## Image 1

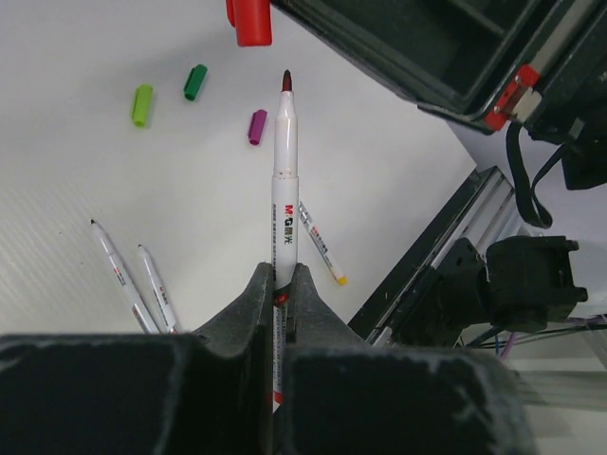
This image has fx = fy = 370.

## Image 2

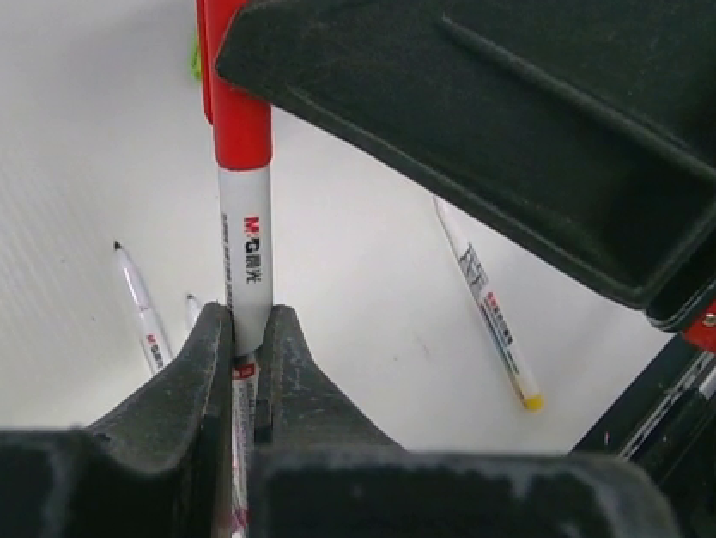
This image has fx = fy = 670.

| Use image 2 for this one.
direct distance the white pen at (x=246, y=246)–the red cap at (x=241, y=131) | 2.3 cm |
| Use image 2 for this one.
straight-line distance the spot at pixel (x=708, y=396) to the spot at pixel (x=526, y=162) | 41.8 cm |
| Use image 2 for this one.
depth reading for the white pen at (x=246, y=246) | 13.1 cm |
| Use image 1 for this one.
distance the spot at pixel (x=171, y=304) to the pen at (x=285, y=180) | 21.3 cm |
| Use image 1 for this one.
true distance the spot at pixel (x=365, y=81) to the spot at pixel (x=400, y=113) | 7.0 cm |
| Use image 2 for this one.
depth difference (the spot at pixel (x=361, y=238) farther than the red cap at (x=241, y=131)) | 23.6 cm |
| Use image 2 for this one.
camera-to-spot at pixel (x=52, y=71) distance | 29.2 cm |
